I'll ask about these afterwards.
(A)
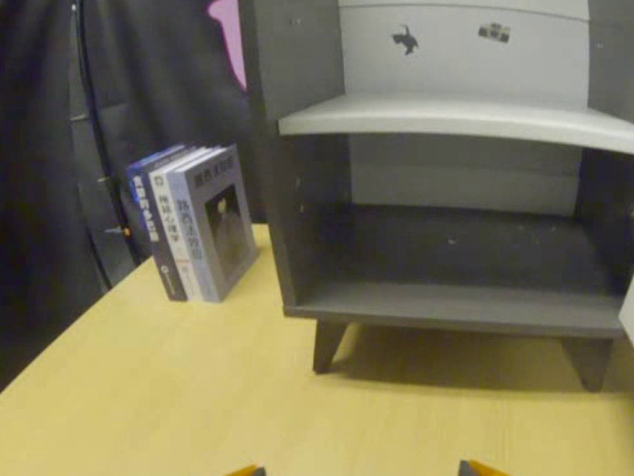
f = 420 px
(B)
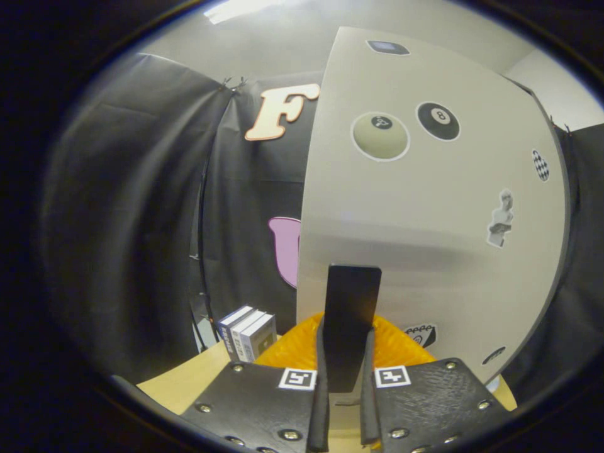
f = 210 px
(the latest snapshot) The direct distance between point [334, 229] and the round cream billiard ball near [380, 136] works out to 4 inches.
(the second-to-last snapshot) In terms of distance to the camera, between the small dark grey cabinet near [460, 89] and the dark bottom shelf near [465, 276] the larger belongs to the small dark grey cabinet.
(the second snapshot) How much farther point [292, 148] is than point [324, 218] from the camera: 21 inches.
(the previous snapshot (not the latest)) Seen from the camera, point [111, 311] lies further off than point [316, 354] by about 9 inches.
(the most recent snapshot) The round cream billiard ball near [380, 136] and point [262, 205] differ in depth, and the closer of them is the round cream billiard ball near [380, 136].
